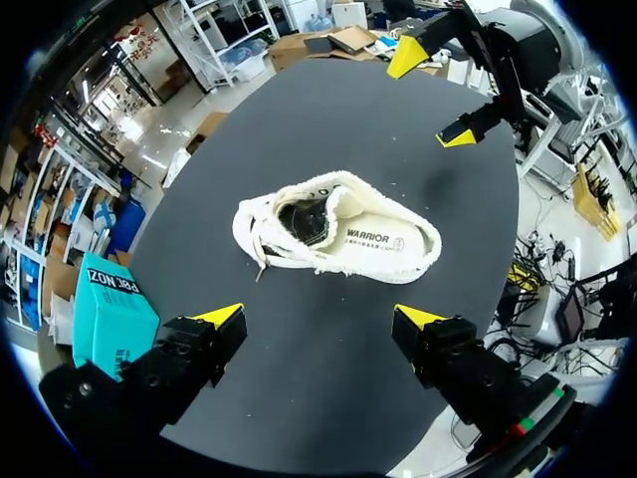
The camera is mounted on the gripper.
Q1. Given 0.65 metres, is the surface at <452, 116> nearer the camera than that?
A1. Yes

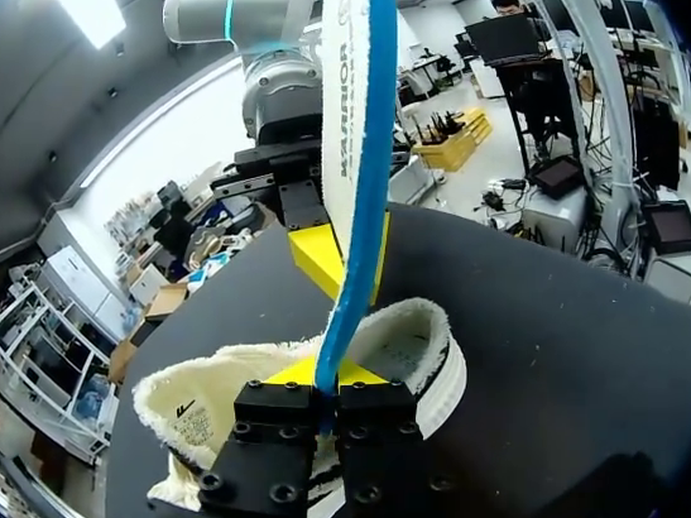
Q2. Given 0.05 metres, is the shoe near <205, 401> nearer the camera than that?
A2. No

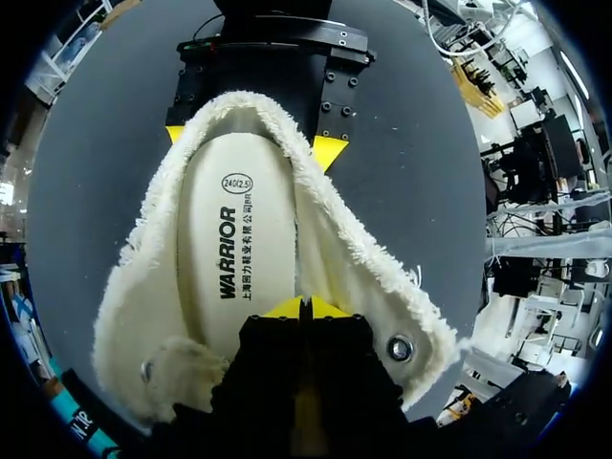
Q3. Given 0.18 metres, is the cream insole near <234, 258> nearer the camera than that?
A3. Yes

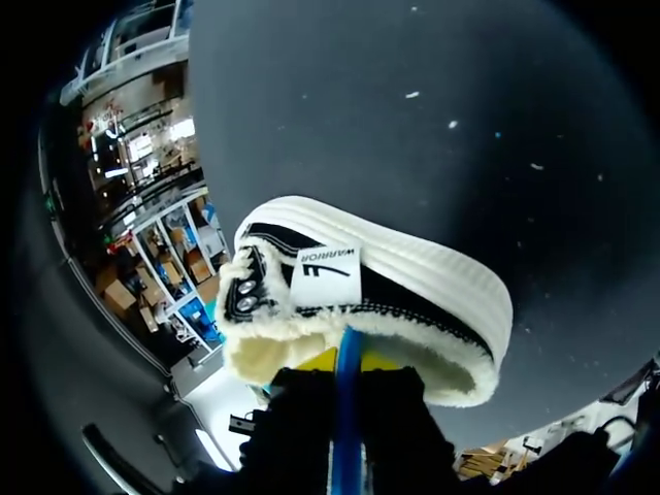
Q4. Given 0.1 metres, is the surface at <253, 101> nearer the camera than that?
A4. No

